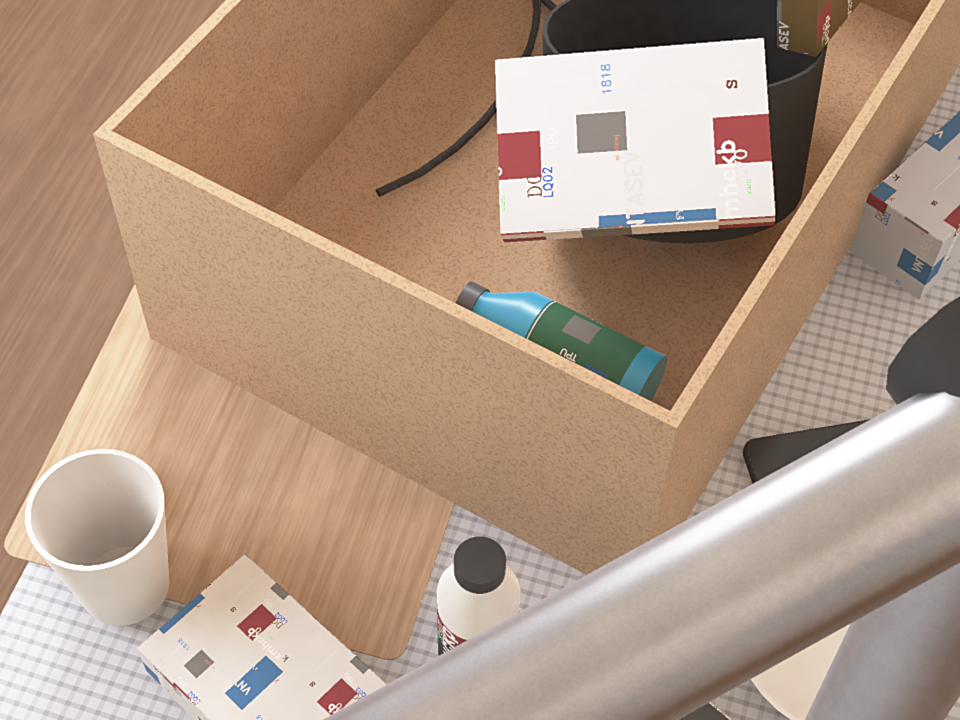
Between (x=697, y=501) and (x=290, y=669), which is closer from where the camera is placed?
(x=290, y=669)

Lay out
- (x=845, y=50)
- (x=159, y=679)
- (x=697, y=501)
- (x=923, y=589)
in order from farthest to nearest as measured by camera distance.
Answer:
1. (x=845, y=50)
2. (x=697, y=501)
3. (x=159, y=679)
4. (x=923, y=589)

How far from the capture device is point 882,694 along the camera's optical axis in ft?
1.67

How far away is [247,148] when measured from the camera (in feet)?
3.71

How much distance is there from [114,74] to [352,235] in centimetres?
122.6

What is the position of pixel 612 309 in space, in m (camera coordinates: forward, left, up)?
(1.164, -0.098, 0.037)

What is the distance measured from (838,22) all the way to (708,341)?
242mm

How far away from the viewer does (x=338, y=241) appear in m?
1.20

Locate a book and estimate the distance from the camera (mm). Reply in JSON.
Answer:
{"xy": [634, 141], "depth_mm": 1012}

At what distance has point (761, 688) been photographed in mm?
971

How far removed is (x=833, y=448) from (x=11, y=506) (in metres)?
1.65

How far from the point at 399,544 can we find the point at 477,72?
0.43m

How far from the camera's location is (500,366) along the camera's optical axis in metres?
0.91

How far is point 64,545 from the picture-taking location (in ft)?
3.28

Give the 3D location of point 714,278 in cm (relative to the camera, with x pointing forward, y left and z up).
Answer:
(118.1, -17.5, 6.1)

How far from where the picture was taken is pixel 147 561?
0.96 m

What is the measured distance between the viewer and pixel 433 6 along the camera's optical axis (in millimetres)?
1304

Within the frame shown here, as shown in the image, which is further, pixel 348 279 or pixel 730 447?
pixel 730 447
